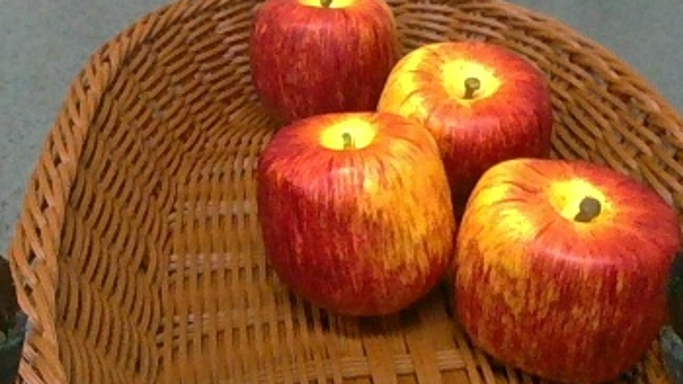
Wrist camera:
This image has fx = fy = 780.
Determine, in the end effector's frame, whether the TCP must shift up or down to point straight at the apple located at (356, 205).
down
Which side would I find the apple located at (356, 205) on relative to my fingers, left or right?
right
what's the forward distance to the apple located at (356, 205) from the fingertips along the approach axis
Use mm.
121 mm
